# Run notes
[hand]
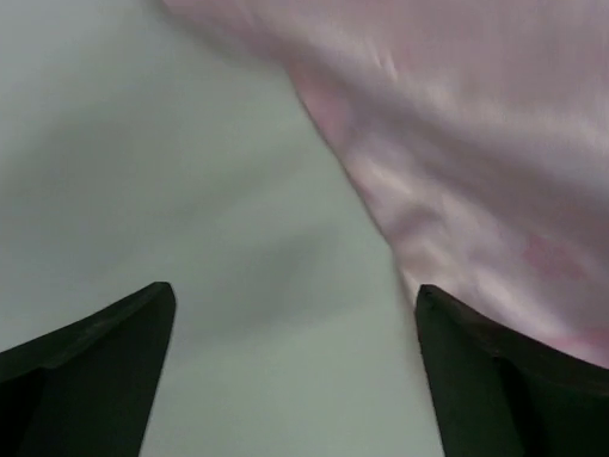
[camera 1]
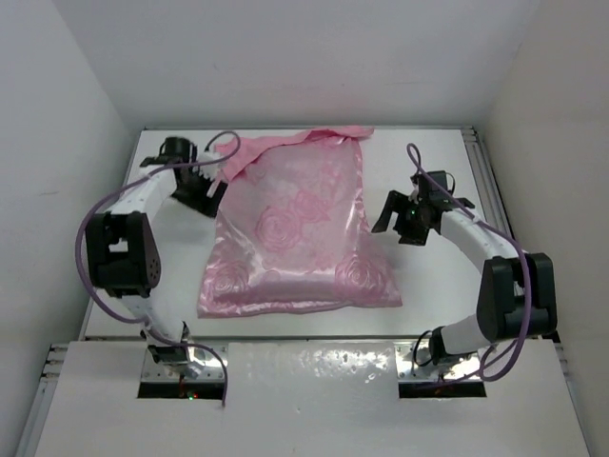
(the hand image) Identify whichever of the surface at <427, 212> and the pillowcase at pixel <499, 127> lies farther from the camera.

the surface at <427, 212>

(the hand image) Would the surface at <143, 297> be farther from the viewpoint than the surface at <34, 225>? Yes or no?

no

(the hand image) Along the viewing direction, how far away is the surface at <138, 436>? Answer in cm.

12.2 centimeters

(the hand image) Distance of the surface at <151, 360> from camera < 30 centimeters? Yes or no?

yes

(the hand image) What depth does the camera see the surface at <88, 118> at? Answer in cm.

19.2 centimeters

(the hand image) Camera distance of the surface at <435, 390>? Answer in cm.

12.7 centimeters

